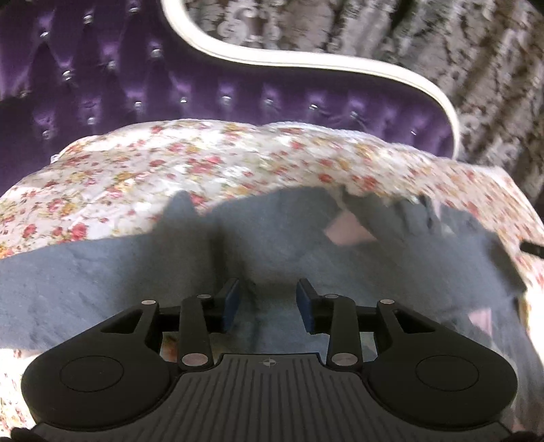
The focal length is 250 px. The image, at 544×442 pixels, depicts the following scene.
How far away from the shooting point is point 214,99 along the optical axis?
0.47 meters

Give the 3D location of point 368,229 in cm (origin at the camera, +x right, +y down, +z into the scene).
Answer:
(11.0, 0.3, 26.6)

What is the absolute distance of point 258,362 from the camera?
2.31 inches

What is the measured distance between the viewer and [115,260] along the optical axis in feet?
0.63

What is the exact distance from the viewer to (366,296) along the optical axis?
0.666ft

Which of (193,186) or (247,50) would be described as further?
(247,50)

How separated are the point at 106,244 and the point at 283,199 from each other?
0.19m

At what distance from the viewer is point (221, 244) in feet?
0.70

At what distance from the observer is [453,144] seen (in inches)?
22.41

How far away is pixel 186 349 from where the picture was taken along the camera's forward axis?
0.07 m

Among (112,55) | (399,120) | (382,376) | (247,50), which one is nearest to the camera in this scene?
(382,376)

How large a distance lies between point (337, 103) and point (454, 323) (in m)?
0.47

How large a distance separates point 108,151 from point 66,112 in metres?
0.16

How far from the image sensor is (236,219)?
0.792ft

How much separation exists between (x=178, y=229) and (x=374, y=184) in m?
0.30

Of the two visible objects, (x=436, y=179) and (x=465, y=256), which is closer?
(x=465, y=256)

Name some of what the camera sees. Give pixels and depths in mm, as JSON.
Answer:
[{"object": "grey garment", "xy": [102, 272], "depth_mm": 180}, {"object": "floral bedspread", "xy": [170, 170], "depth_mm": 314}]

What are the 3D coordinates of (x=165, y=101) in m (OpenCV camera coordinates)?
(-0.212, -0.257, 0.442)
